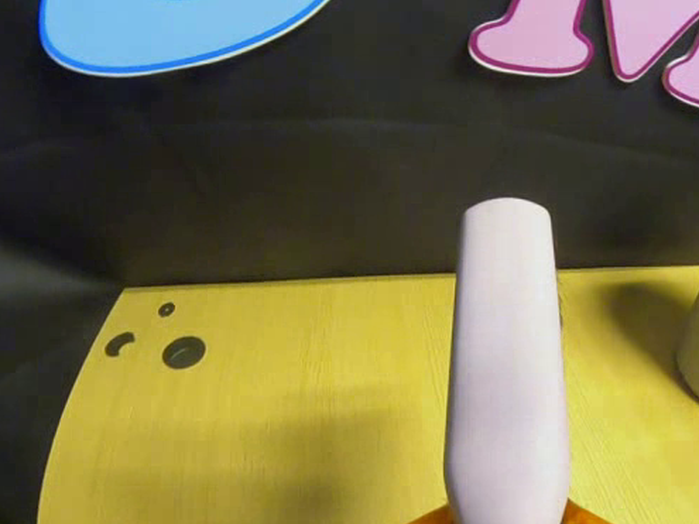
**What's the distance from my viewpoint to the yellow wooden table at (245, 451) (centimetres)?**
Around 36.0 cm.

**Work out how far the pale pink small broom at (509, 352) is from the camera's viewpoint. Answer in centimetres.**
Around 12.1 cm.

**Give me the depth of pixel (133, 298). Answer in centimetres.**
Around 56.6 cm.

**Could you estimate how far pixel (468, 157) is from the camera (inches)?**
Around 16.7 in.

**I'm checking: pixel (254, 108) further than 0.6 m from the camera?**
Nope.

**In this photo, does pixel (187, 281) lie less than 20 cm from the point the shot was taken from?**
Nope.

